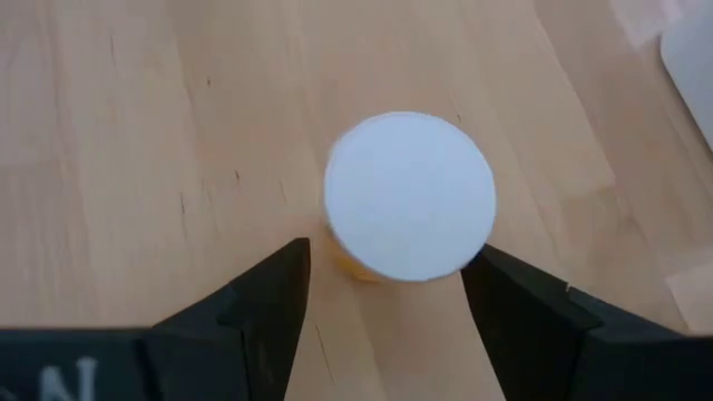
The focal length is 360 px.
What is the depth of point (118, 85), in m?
0.159
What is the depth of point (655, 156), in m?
0.186
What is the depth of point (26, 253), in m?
0.136
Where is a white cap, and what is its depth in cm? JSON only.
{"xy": [409, 187], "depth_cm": 8.8}
